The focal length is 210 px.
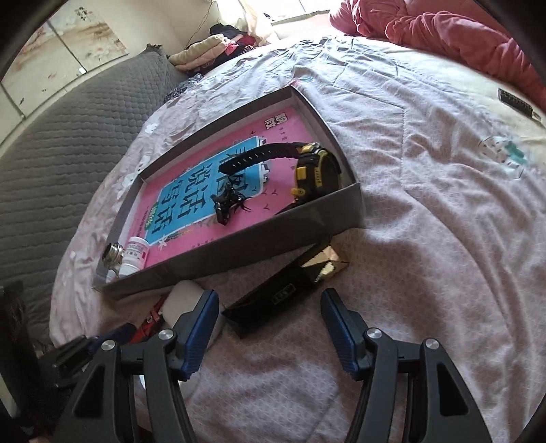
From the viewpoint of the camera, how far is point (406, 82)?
0.190 meters

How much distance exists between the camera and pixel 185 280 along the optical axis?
0.161 meters

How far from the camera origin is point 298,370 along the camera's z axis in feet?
0.325

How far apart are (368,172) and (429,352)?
12.5 centimetres

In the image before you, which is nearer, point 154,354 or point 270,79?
point 154,354

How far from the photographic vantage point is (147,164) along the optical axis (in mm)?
393

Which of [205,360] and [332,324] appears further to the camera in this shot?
[205,360]

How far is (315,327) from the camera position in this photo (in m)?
0.110

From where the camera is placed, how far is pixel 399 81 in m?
0.196

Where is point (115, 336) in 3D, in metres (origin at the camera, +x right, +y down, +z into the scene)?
(-0.150, 0.095, 0.145)

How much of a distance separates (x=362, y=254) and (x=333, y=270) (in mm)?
20

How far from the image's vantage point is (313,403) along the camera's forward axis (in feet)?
0.273

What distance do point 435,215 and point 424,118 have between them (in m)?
0.132

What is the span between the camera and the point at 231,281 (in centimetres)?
14.8

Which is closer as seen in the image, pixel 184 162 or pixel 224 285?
pixel 224 285

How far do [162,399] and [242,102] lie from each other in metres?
0.454

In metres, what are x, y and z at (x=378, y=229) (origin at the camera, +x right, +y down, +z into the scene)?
(0.064, -0.006, 0.112)
